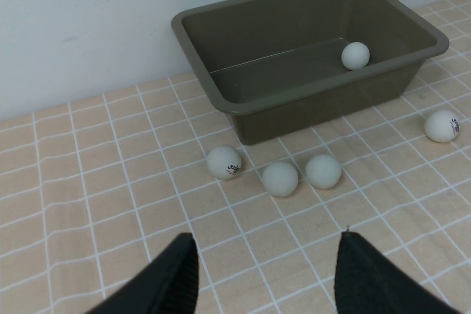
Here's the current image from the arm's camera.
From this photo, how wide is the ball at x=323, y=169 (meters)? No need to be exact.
My estimate is 0.04m.
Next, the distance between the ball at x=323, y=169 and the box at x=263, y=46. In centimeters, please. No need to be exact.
That's roughly 27cm.
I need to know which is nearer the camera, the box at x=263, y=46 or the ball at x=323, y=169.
I'd say the ball.
